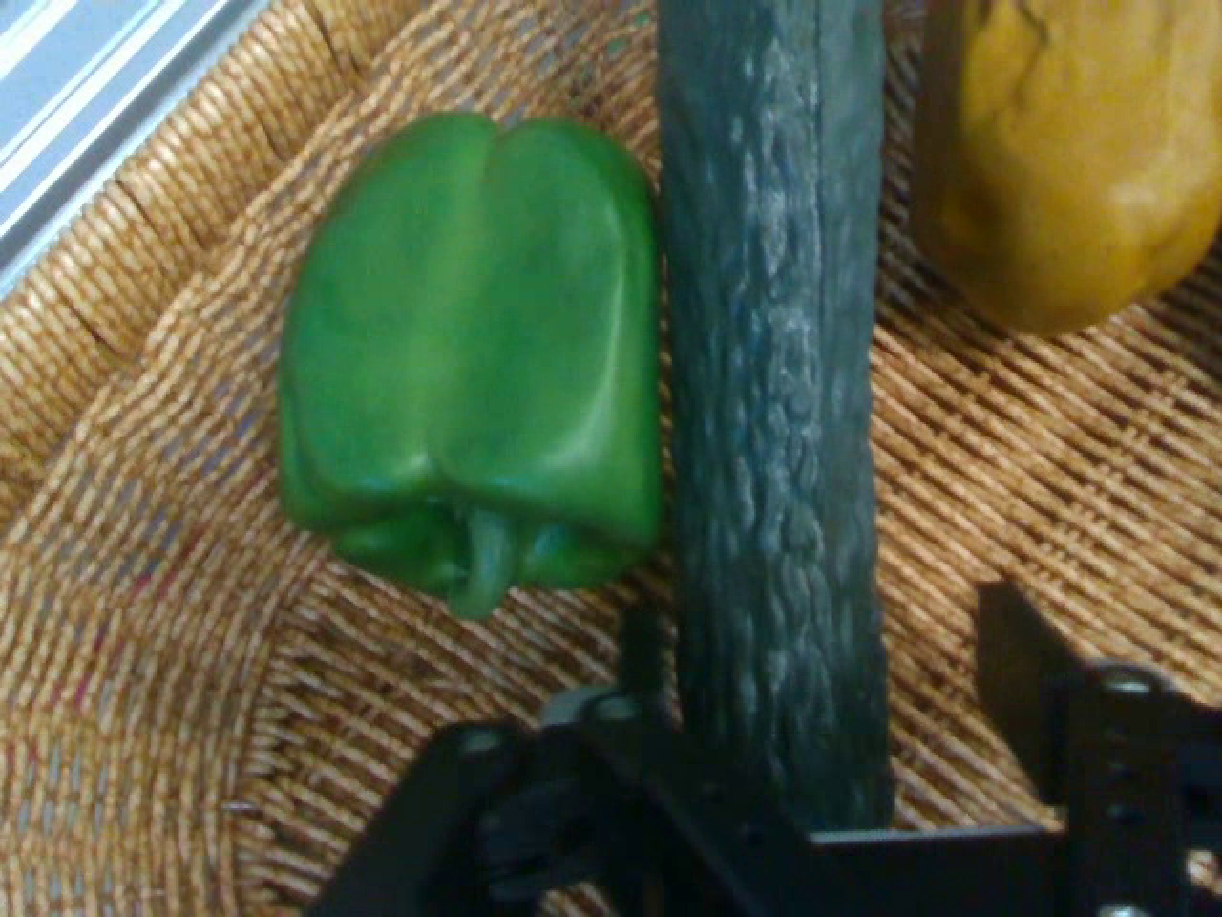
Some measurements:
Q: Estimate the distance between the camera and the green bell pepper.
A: 18.7 cm from the camera.
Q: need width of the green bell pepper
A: Roughly 6.2 cm.
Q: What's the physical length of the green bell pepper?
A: 9.1 cm, roughly.
